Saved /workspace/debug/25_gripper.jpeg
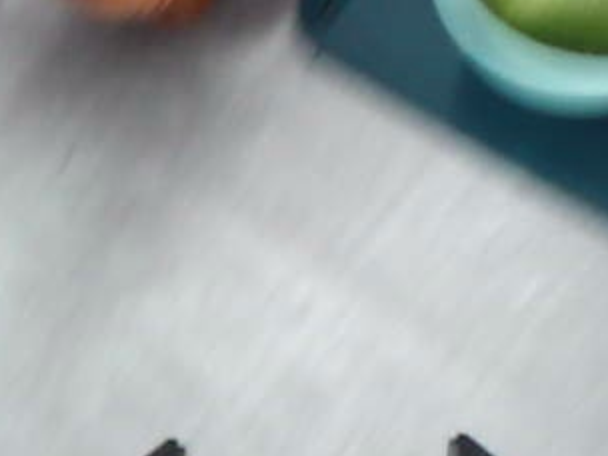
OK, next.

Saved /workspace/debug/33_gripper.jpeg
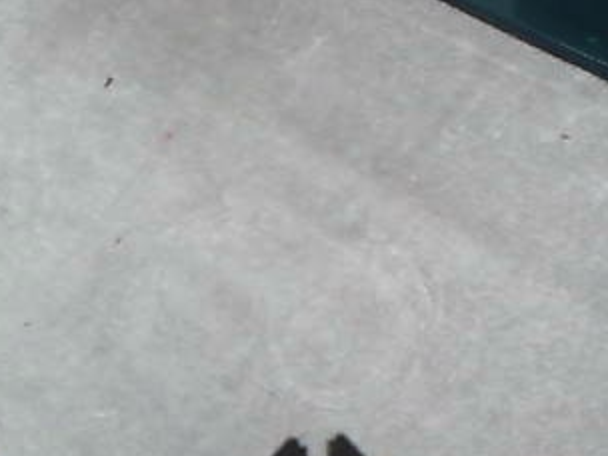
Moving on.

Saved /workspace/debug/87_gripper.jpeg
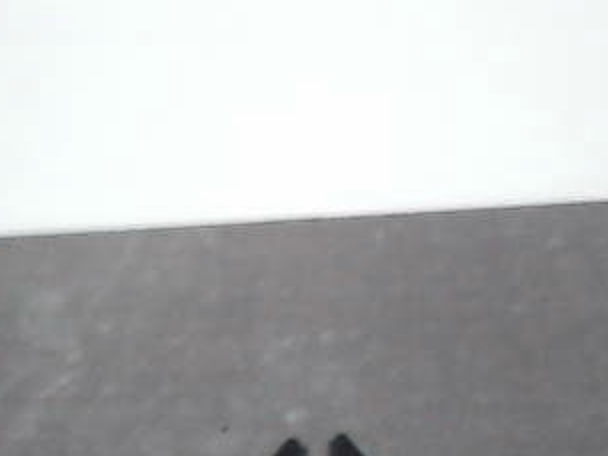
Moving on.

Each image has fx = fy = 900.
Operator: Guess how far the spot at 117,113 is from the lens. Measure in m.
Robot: Approx. 0.744 meters
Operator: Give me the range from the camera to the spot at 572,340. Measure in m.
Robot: Approx. 0.562 meters
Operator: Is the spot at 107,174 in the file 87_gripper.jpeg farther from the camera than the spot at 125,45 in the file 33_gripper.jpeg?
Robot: Yes
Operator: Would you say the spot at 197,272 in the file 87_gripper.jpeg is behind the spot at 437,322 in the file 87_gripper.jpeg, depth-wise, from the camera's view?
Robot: Yes
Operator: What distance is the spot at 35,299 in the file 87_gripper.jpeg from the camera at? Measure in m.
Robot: Approx. 0.675 meters
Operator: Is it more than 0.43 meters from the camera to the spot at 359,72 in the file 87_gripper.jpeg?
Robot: Yes
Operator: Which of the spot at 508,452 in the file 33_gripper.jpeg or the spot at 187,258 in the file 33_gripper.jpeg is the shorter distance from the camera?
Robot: The spot at 508,452 in the file 33_gripper.jpeg
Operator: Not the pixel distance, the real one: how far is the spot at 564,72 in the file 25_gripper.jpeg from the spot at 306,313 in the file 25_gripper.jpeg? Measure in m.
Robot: Approx. 0.134 meters
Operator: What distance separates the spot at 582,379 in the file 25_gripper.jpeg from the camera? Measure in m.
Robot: Approx. 0.330 meters
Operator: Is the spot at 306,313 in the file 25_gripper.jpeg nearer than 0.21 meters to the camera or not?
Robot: No
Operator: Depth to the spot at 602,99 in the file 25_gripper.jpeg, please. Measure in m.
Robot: Approx. 0.339 meters
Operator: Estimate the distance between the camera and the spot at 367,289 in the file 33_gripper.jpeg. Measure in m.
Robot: Approx. 0.331 meters
